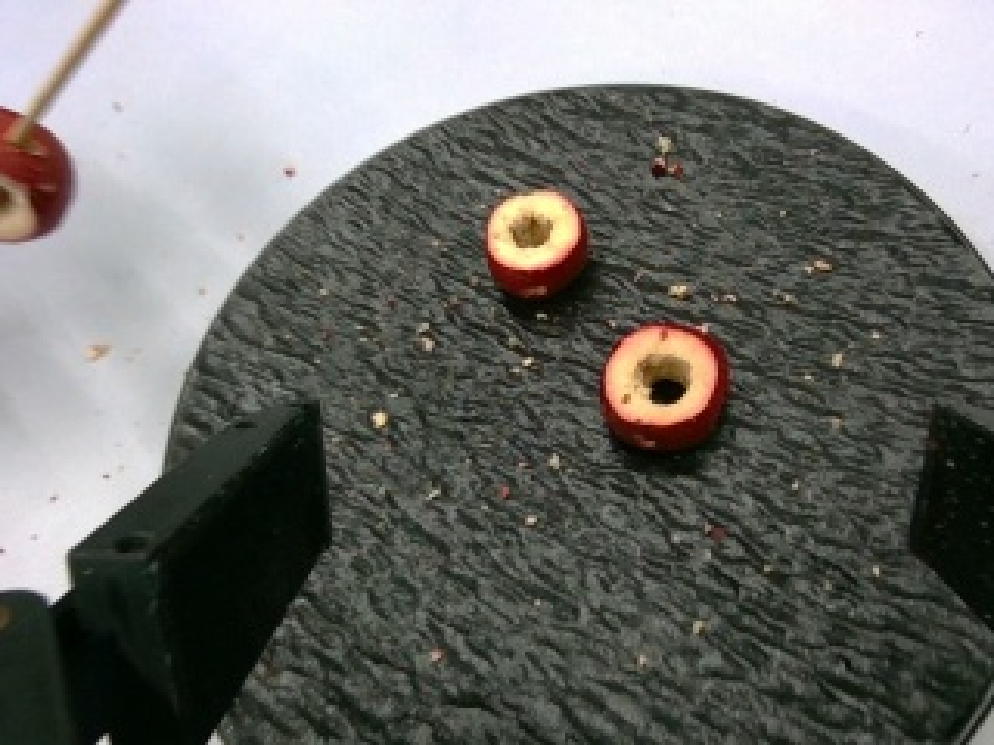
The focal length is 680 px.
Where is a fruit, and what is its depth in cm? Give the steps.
Location: (666, 364)
Endpoints: (604, 386), (728, 386)
Span in pixels = 728 - 604 = 124 px
Actual span ~ 2.8 cm
Depth = focal length * actual span / span in pixels = 680 * 2.8 / 124 = 15.4 cm
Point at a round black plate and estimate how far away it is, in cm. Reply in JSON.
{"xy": [569, 591], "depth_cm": 15.3}
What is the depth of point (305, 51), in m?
0.289
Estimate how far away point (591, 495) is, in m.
0.163
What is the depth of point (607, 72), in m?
0.247
